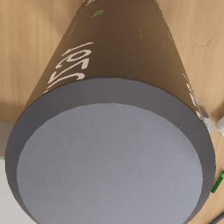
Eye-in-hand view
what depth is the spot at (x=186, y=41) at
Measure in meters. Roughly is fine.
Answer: 0.21
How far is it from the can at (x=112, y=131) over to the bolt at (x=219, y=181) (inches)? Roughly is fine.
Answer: 7
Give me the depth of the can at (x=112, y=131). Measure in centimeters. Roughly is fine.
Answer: 8
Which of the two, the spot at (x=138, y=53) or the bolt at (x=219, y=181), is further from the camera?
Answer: bolt at (x=219, y=181)
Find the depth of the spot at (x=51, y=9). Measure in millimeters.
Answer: 202
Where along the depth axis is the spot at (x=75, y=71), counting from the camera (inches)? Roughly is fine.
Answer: 3
